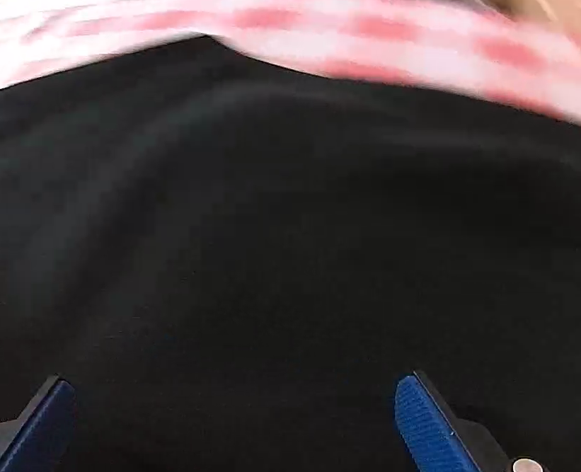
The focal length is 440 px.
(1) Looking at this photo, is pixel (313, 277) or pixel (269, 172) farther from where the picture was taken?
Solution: pixel (269, 172)
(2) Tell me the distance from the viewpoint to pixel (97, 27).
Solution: about 44.7 cm
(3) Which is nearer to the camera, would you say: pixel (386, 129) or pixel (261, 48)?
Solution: pixel (386, 129)
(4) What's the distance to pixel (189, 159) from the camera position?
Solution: about 21.1 cm
